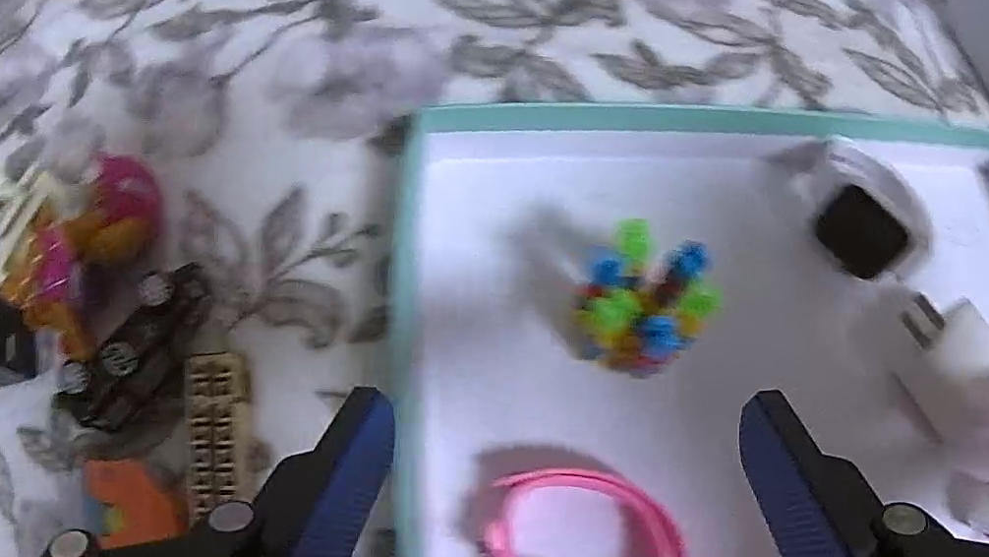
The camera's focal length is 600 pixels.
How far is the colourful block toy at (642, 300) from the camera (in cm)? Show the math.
True size: about 3.6 cm
Opposite edges: (589, 279), (703, 325)
Size in pixels = sqrt((703 - 589)^2 + (325 - 279)^2) = 123 px
Distance from the camera = focal length * true size / size in pixels = 600 * 3.6 / 123 = 17.6 cm
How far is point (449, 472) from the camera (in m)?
0.18
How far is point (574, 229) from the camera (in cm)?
21.8
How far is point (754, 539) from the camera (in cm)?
17.8
